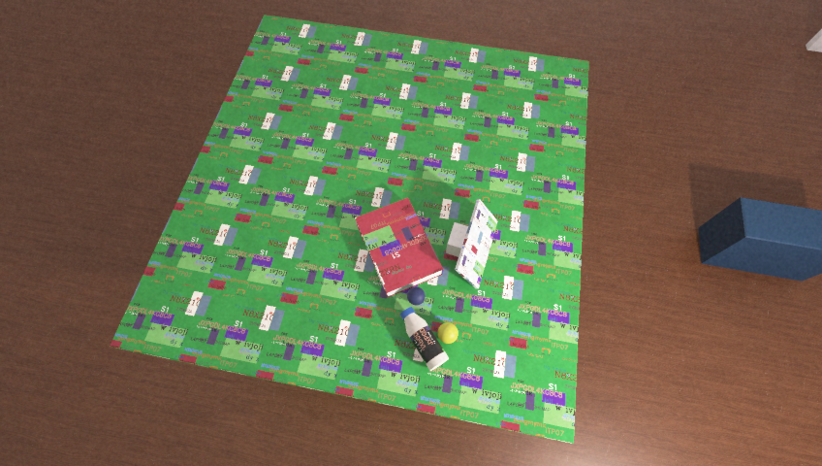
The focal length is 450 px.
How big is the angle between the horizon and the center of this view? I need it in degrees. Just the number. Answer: 66
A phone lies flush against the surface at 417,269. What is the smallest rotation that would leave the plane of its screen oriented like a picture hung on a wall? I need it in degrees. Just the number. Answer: 90
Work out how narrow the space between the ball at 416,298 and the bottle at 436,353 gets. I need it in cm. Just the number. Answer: 0.7
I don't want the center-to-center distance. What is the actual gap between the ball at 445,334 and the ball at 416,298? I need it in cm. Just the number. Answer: 6.3
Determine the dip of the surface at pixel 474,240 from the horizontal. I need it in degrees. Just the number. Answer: 54
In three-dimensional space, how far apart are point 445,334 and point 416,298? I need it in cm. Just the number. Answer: 9.7
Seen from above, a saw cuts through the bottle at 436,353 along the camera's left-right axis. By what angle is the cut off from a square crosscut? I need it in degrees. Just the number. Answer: 32
